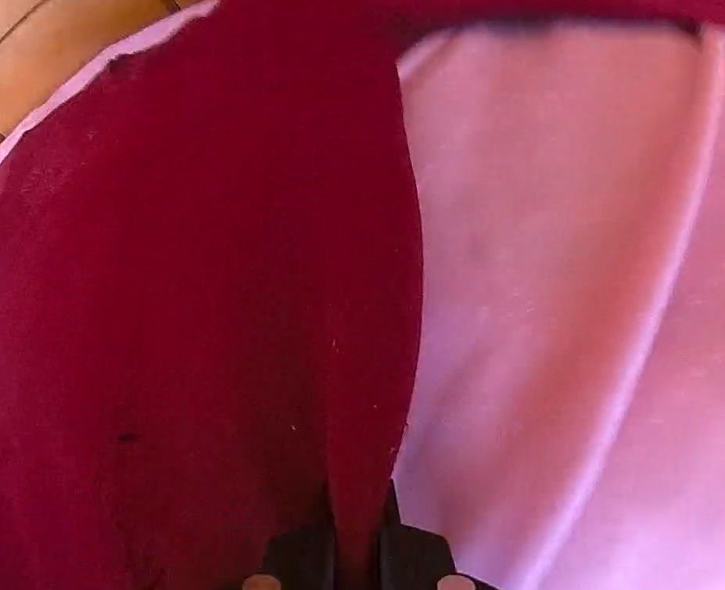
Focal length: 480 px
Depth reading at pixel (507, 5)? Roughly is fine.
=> Roughly 252mm.
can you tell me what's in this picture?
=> a close-up of dark red fabric pinched between black gripper fingers, with smooth pink fabric beside it and a bit of an orange-brown surface in the top left corner.
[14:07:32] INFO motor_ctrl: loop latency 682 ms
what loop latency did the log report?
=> 682 ms
